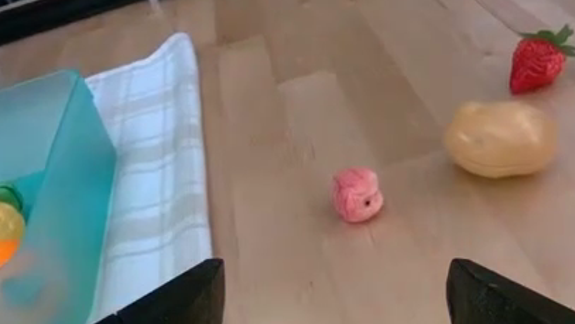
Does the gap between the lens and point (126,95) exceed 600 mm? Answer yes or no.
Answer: No.
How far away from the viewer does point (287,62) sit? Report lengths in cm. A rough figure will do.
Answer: 41 cm.
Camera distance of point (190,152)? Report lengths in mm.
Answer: 321 mm.
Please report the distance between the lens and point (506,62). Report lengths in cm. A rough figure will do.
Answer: 33 cm.
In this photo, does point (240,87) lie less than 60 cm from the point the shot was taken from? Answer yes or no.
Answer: Yes.
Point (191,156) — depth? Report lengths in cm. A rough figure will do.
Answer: 32 cm.
